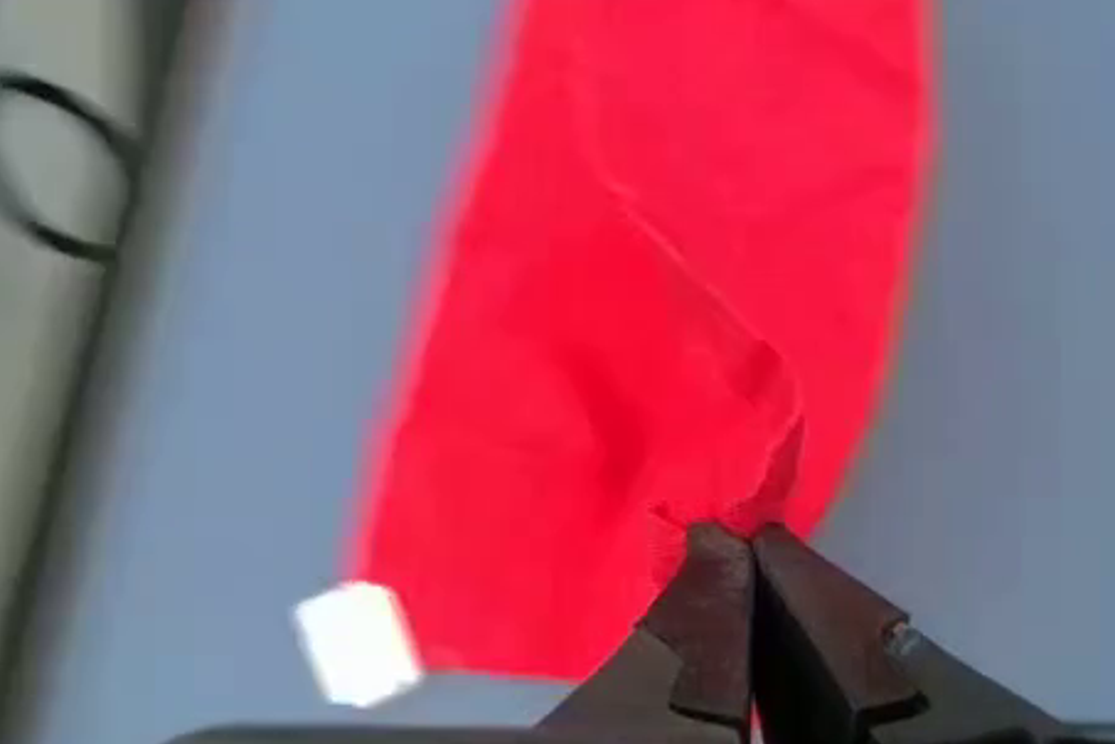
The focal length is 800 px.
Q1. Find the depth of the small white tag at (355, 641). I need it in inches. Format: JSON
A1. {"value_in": 15.0}

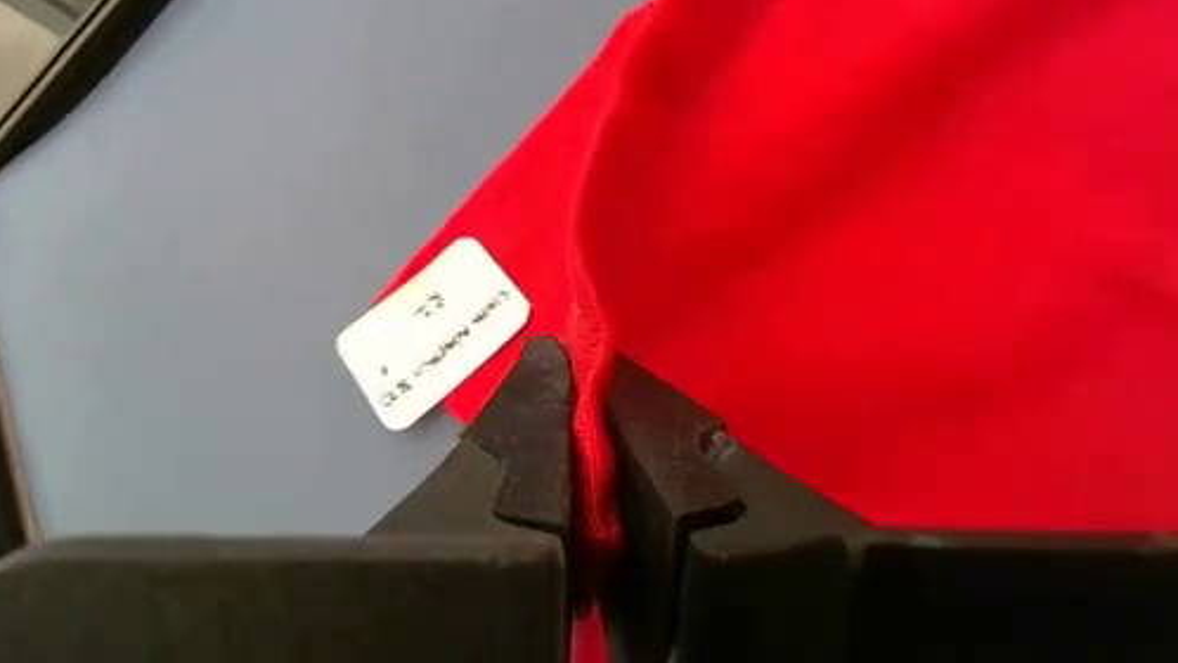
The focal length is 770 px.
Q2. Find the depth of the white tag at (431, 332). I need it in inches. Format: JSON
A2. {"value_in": 8.8}

